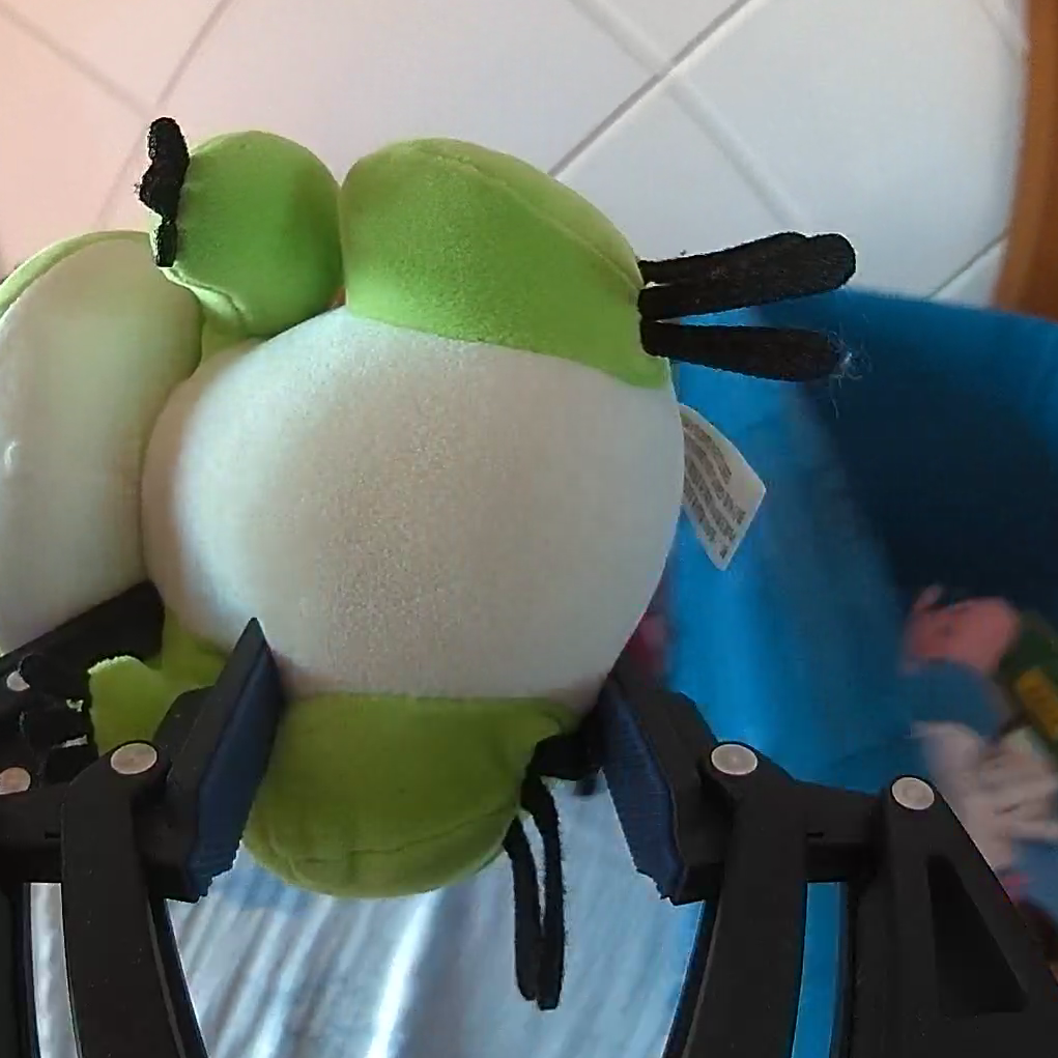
Query: Teleop here, how wide is the white belly so I can set the jaws (centimetres)?
Result: I'd estimate 5 cm.
Query: What's the depth of the white belly in this frame (centimetres)?
Result: Somewhere near 9 cm.
